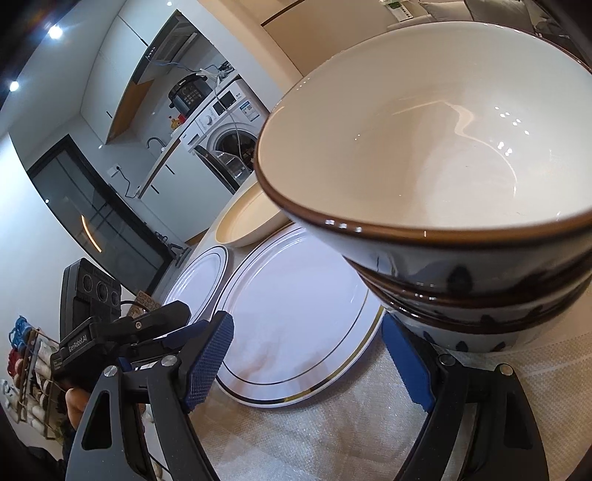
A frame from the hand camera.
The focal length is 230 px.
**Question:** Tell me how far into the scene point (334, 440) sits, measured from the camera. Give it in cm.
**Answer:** 8.5

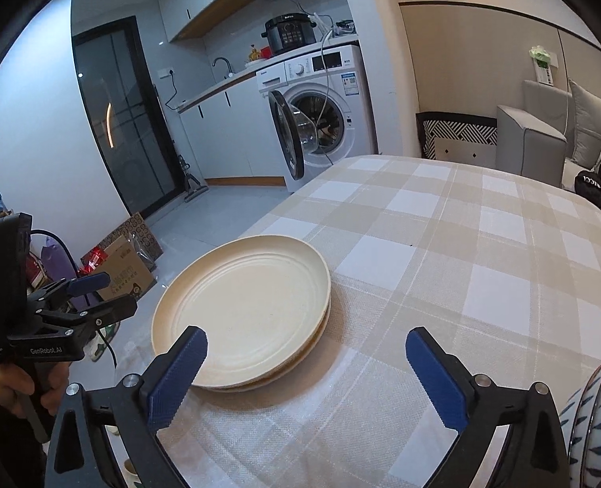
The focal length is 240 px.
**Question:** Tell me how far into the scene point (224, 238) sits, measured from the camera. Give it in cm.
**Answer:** 134.9

